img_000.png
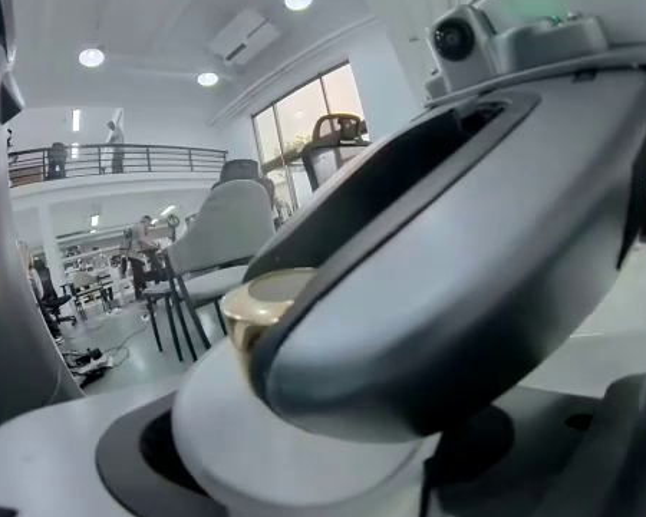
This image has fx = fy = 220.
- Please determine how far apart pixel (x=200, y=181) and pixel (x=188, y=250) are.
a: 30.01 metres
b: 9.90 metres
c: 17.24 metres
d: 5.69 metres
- d
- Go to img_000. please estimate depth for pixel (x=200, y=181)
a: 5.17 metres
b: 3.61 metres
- a
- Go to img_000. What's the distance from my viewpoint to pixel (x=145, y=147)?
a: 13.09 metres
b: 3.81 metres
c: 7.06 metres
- b
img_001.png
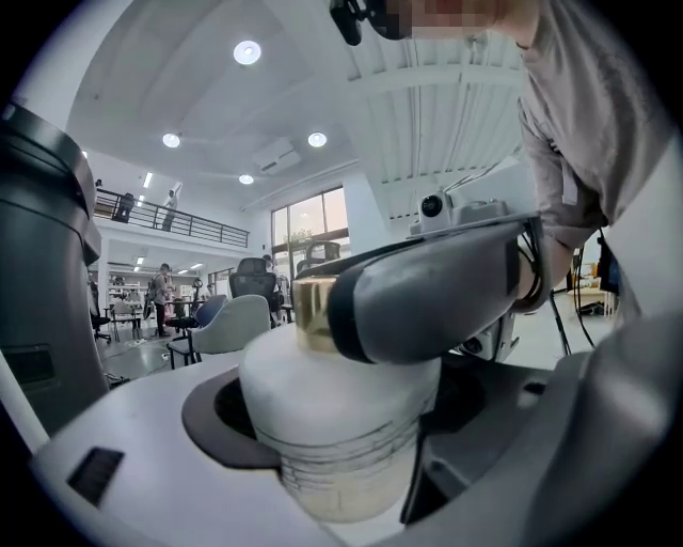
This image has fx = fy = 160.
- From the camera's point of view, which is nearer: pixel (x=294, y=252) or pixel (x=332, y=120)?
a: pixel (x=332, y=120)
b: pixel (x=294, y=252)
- a
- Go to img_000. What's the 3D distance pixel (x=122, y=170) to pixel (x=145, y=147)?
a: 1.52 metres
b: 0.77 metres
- b
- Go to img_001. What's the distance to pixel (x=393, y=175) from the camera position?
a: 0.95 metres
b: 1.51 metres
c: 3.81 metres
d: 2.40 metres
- d
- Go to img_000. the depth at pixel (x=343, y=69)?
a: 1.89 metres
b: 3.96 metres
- b
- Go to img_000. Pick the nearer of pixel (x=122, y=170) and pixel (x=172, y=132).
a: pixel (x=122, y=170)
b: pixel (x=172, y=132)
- a
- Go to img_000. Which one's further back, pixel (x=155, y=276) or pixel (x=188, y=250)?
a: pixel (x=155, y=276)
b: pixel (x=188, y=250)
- a
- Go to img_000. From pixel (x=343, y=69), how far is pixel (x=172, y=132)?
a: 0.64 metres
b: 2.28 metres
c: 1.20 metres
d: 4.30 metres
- d
